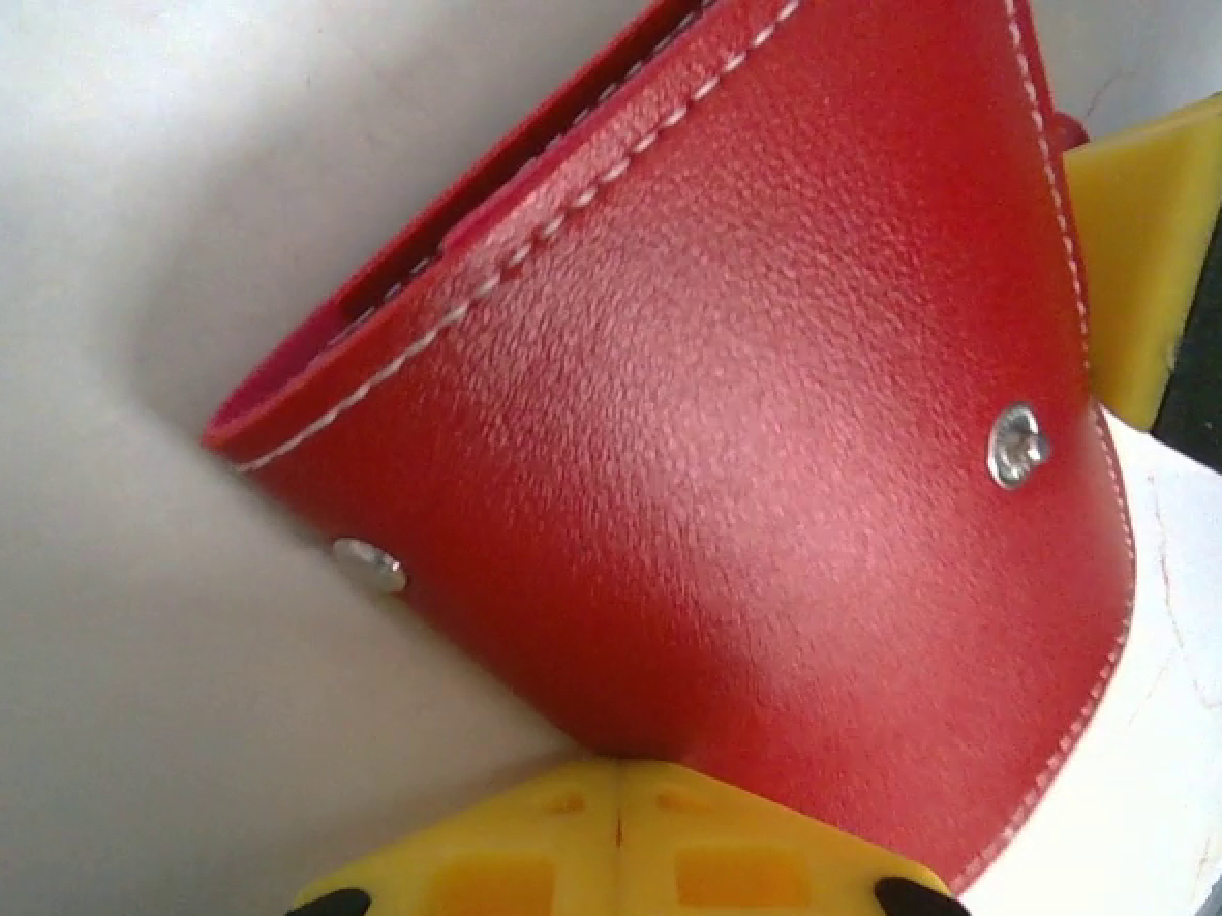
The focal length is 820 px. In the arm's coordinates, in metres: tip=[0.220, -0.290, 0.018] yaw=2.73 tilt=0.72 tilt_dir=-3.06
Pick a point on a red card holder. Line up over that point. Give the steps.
Red card holder: at (693, 408)
Where the gripper would land: (603, 785)
Offset right in the image: about -0.002 m
Offset up in the image: about 0.045 m
Image right, in the arm's axes = (cos(yaw), sin(yaw)) = (cos(2.73), sin(2.73)) = (-0.916, 0.400)
Image up, in the arm's axes = (-sin(yaw), cos(yaw)) = (-0.400, -0.916)
Move = offset right * image right + offset up * image up = -0.002 * (-0.916, 0.400) + 0.045 * (-0.400, -0.916) = (-0.016, -0.042) m
Target = tip + move = (0.220, -0.290) + (-0.016, -0.042) = (0.204, -0.332) m
Distance to move = sqrt((-0.016)^2 + (-0.042)^2) = 0.045 m
Lined up before moving (within 0.02 m)? 0.045 >= 0.02, so no
